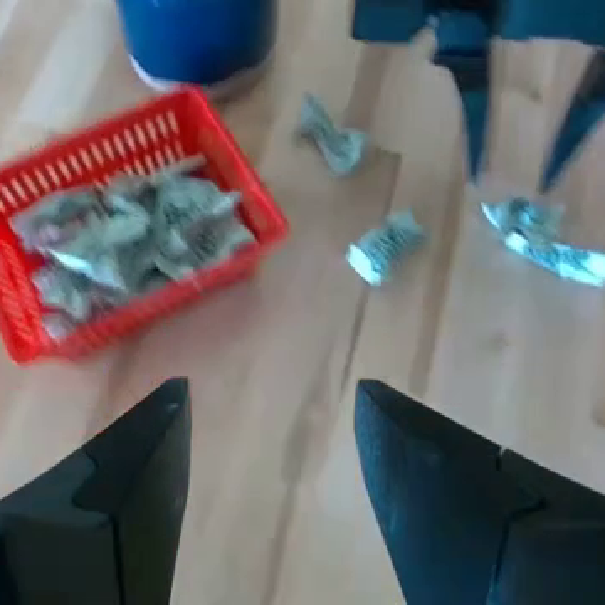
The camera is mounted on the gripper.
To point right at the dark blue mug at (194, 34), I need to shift 2.9 cm left and 9.8 cm up.
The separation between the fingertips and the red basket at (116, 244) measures 19.8 cm.
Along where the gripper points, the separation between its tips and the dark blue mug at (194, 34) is 25.9 cm.
